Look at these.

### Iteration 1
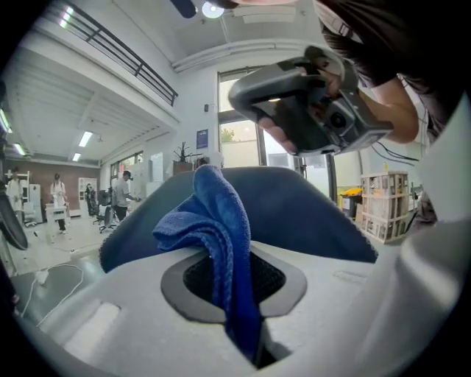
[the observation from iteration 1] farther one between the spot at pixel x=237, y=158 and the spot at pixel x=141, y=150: spot at pixel x=141, y=150

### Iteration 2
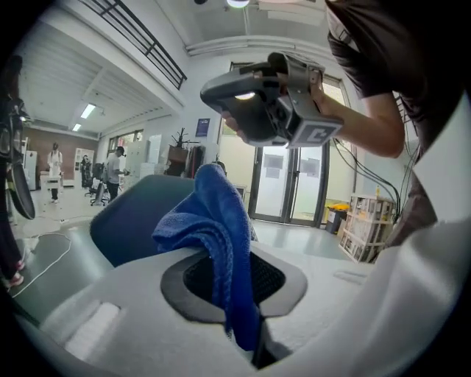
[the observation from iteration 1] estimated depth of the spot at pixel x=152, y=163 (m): 2.35
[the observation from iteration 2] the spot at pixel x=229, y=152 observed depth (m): 2.62
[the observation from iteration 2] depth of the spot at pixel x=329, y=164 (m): 2.14
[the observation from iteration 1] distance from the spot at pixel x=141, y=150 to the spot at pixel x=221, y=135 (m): 3.18
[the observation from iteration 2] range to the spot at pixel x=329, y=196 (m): 2.18
